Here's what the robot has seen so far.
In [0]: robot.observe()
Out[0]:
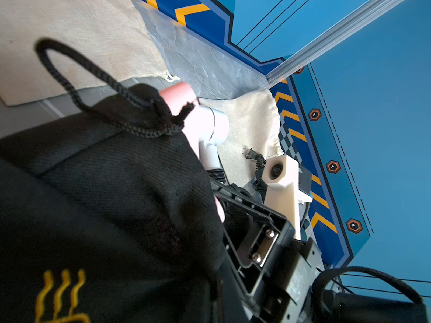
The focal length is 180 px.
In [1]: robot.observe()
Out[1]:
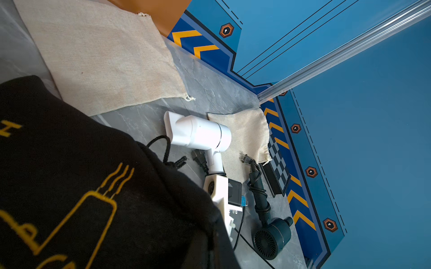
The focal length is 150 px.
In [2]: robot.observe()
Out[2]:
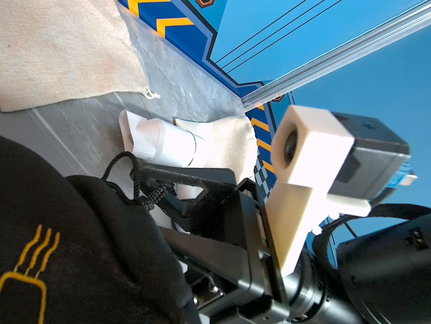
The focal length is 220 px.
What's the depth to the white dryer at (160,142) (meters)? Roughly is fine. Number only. 0.31
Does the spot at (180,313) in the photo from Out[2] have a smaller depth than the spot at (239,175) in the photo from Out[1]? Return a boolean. true
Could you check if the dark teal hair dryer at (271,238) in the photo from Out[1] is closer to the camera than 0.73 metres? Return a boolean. true
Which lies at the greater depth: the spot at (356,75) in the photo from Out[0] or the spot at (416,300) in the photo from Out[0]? spot at (356,75) in the photo from Out[0]
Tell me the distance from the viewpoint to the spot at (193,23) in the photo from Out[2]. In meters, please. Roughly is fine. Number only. 0.54
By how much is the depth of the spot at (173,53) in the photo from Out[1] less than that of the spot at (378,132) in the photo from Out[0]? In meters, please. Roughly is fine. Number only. 0.16
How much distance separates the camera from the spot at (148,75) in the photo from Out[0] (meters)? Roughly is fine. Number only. 0.32
